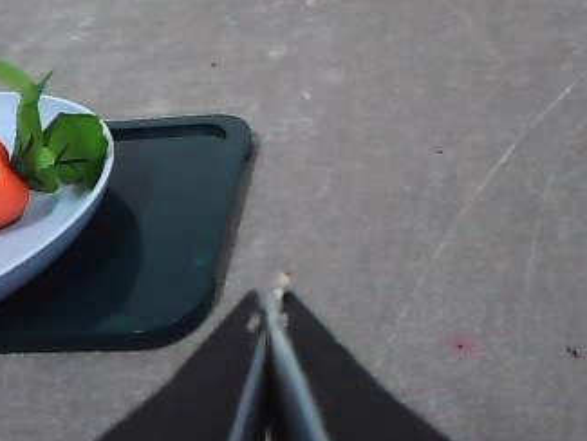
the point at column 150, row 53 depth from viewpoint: 20.8 in.
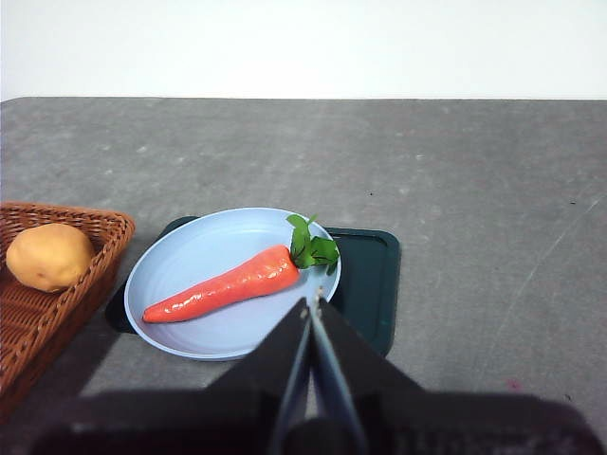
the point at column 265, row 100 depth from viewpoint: 30.7 in.
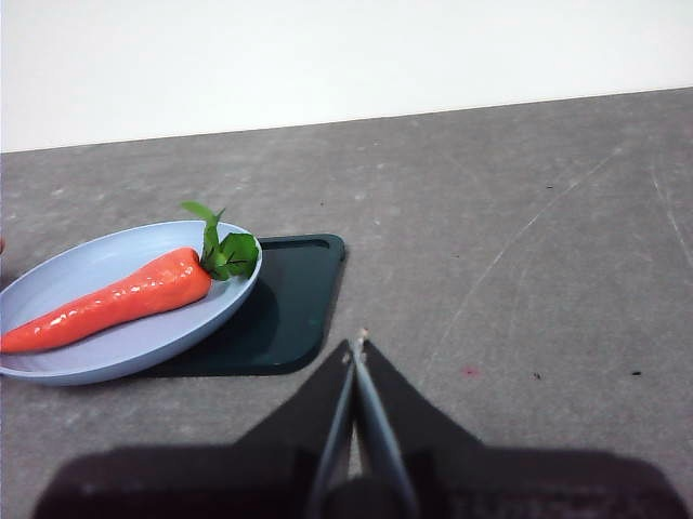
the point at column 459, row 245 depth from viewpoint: 16.1 in.
